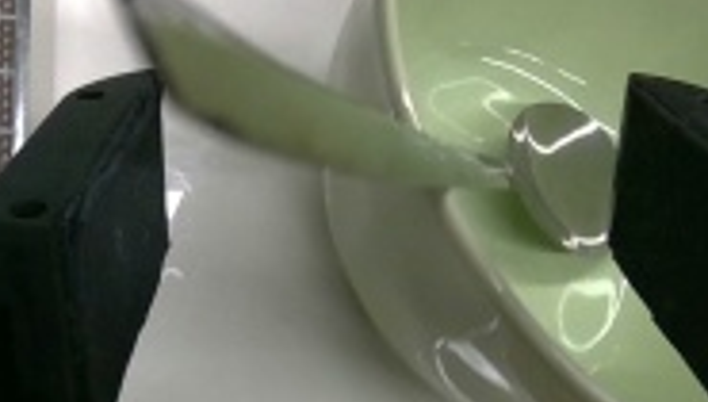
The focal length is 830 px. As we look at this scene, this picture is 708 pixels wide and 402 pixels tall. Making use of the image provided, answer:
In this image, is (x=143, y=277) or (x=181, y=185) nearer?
(x=143, y=277)

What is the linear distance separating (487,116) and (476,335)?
0.085 m

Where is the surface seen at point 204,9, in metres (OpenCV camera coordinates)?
(-0.033, -0.042, 0.179)

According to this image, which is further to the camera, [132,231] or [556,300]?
[556,300]

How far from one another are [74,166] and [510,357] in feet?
0.212

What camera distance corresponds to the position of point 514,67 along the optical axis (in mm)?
192

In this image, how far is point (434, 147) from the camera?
0.109 meters

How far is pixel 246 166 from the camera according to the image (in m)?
0.170

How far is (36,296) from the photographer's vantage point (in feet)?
0.234

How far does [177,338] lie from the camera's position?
0.152 m

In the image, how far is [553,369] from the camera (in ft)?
0.354

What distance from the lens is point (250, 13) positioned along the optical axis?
185 millimetres

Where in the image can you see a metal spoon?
(292, 112)

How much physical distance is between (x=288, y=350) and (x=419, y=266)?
4.9 centimetres

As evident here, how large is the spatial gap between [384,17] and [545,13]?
8.5 centimetres

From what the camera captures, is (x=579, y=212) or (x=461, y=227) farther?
(x=579, y=212)

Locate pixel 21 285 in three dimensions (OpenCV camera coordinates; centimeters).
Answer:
(-2.8, 0.7, 7.1)

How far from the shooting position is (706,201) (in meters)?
0.087
